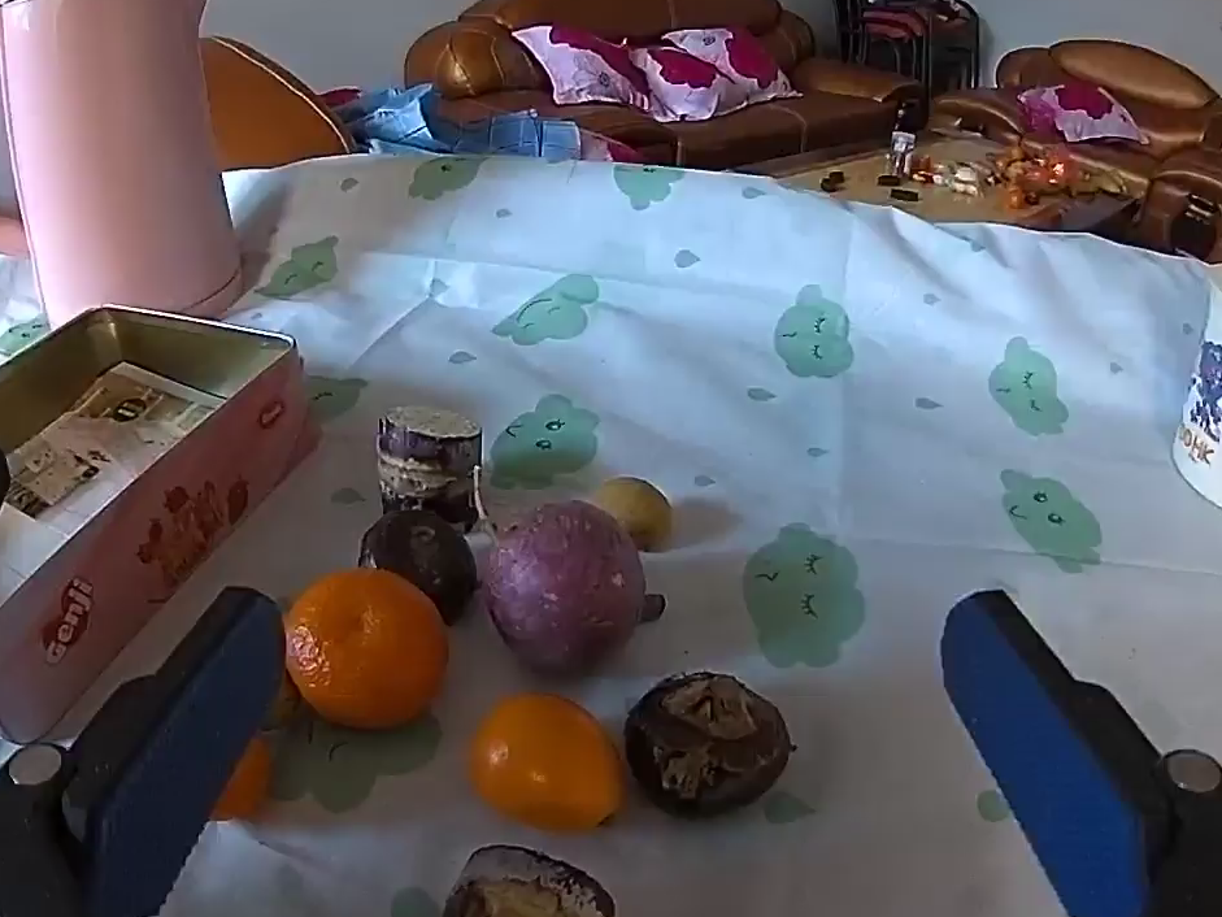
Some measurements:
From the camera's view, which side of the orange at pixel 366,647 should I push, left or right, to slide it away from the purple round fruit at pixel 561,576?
Right.
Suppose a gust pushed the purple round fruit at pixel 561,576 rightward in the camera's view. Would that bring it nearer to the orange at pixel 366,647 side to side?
No.
